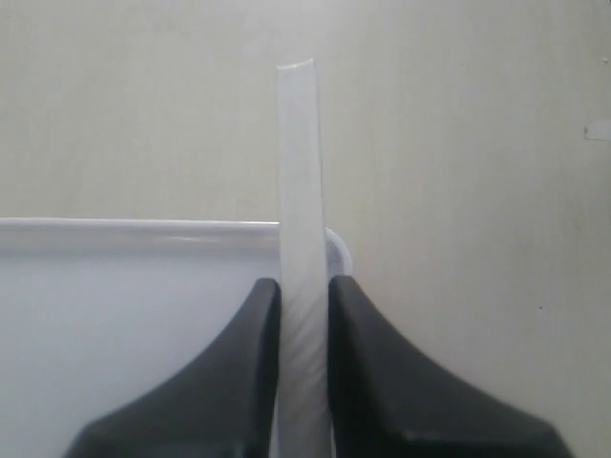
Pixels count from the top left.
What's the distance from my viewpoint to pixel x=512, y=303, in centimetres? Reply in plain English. Seen from the camera, pixel x=512, y=303 lies at a depth of 32.8 centimetres.
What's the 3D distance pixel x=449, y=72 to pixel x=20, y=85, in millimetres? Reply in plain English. A string stretched from pixel x=449, y=72 to pixel x=20, y=85 would measure 337 millimetres.
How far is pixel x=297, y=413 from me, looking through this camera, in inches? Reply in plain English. The camera sees pixel x=297, y=413 at a depth of 3.9 inches.
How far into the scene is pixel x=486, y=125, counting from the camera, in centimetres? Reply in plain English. Pixel x=486, y=125 sits 37.9 centimetres from the camera.
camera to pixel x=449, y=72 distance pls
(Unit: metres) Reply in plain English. The z-distance from the camera to pixel x=449, y=72 is 0.395 metres.
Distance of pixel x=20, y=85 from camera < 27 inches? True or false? True
